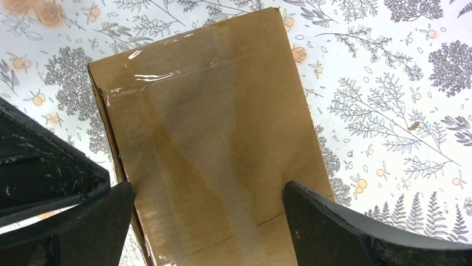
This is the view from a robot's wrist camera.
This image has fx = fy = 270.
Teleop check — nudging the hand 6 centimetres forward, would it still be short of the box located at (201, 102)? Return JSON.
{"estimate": false}
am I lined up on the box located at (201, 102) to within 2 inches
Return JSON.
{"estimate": true}
